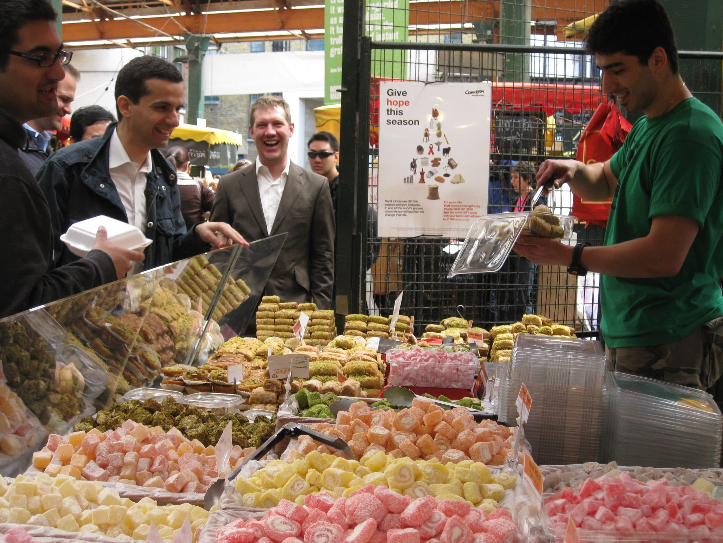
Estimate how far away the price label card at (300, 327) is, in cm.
323.9
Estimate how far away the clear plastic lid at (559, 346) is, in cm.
199.7
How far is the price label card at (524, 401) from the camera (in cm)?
144.5
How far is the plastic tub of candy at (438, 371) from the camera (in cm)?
267.6
